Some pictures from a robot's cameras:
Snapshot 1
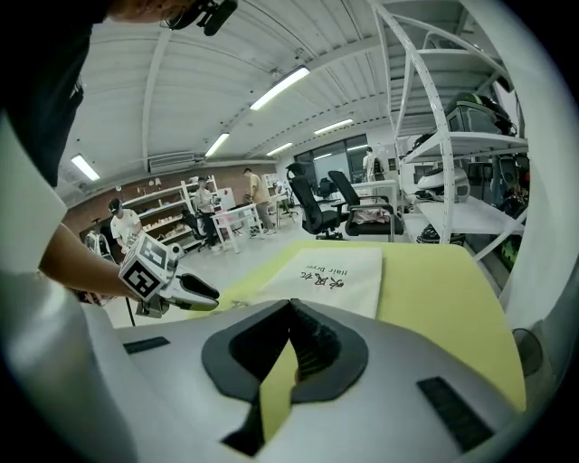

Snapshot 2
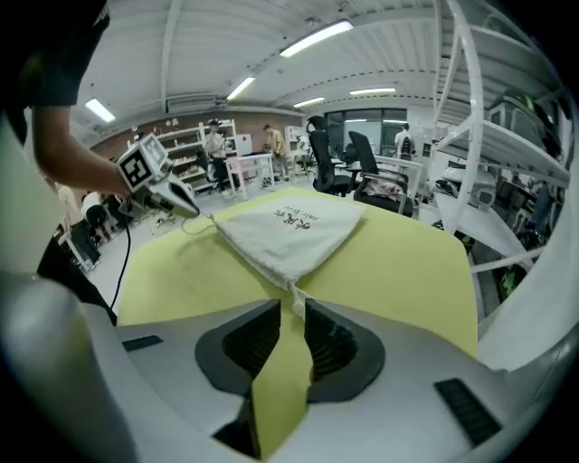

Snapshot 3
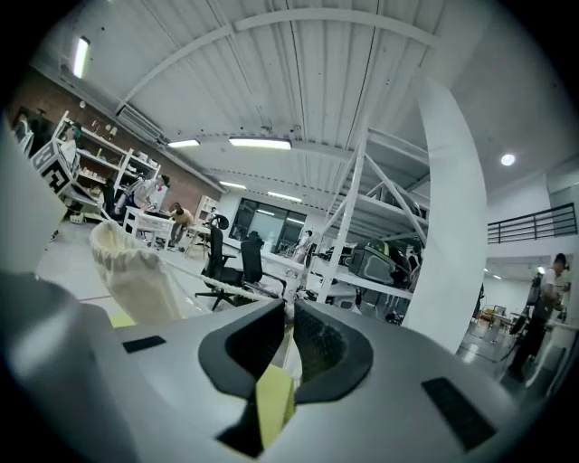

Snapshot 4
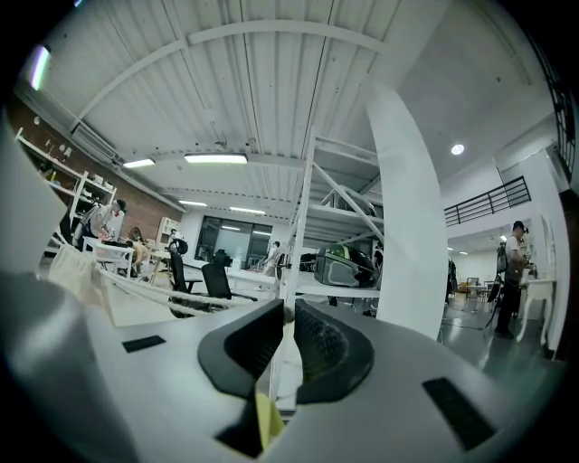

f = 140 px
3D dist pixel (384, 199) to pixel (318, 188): 0.73 m
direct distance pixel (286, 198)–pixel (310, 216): 3.36 m
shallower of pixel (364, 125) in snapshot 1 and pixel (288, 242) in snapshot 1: pixel (288, 242) in snapshot 1
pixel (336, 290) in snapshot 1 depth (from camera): 0.26 m
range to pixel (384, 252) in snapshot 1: 0.34 m
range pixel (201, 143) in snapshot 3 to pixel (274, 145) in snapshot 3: 2.11 m
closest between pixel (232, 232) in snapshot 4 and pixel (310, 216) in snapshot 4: pixel (310, 216) in snapshot 4
